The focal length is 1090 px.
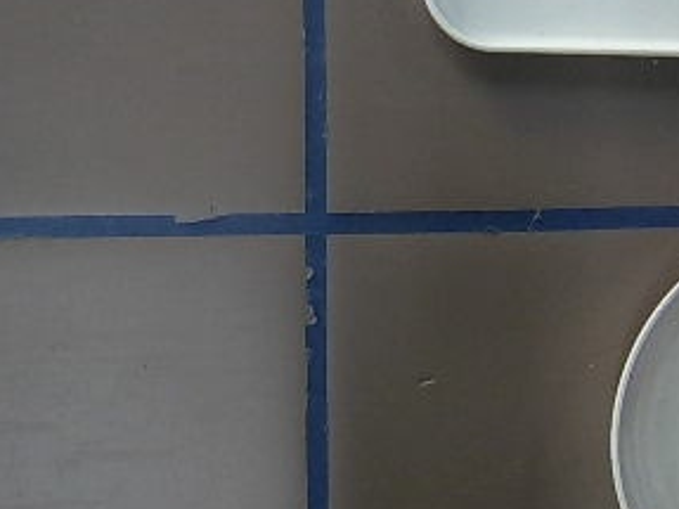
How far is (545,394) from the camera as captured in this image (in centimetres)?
50.6

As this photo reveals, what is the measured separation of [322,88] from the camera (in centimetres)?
49.8

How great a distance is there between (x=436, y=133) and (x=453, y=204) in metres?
0.033

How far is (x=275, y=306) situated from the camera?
1.637 ft

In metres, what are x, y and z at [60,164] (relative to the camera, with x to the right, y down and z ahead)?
(-0.126, -0.041, 0.493)

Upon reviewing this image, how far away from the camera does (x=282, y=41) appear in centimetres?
49.7

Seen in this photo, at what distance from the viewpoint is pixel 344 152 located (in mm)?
499

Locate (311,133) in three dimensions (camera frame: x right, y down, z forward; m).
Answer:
(-0.013, -0.054, 0.498)

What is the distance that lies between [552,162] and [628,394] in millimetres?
109

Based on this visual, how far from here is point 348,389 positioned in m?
0.501

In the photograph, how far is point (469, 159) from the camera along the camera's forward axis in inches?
19.77

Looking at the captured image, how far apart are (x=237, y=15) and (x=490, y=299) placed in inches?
6.78

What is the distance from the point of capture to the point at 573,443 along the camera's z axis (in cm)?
50.8

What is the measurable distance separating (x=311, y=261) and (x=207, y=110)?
8.3 cm

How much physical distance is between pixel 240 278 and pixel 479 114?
131mm

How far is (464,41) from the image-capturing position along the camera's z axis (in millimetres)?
489

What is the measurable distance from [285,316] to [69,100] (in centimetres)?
13.8

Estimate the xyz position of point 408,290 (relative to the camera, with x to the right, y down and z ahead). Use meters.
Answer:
(0.031, 0.016, 0.502)
